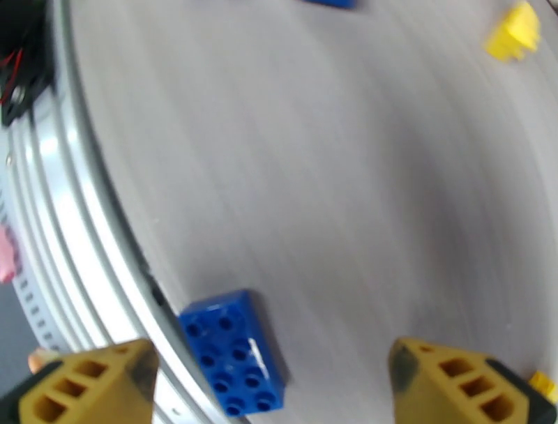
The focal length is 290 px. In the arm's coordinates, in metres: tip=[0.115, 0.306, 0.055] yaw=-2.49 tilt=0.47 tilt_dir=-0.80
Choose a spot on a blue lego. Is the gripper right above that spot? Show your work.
Blue lego: pixel (223, 333)
Going straight down, the gripper lands at: (287, 314)
Error right in the image ≈ -0.027 m
Error up in the image ≈ -0.004 m
Image right, in the arm's axes = (cos(yaw), sin(yaw)) = (cos(-2.49), sin(-2.49)) = (-0.795, -0.606)
Image up, in the arm's axes = (-sin(yaw), cos(yaw)) = (0.606, -0.795)
Move = error right × image right + error up × image up = -0.027 × (-0.795, -0.606) + (-0.004) × (0.606, -0.795) = (0.019, 0.020) m
Target = tip + move = (0.115, 0.306) + (0.019, 0.020) = (0.134, 0.326) m
Distance to move = √(0.019² + 0.020²) = 0.028 m
Lined up (within 0.02 m)? 0.028 ≥ 0.02, so no
